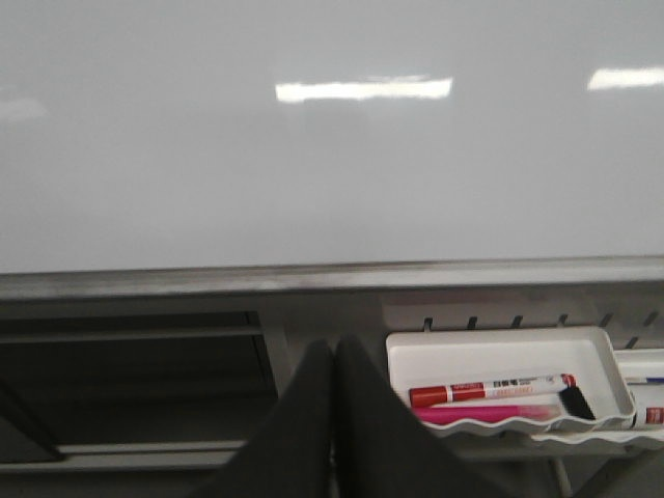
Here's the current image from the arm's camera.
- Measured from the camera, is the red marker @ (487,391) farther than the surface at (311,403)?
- Yes
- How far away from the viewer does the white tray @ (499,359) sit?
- The white tray @ (499,359) sits about 0.464 m away.
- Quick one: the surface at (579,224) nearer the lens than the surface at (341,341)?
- No
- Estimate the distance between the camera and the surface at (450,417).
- I'd say 0.422 m.
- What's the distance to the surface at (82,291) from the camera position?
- I'd estimate 0.348 m.
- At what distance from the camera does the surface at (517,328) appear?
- Looks like 0.468 m.
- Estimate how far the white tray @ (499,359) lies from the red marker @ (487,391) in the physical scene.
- Approximately 0.039 m.
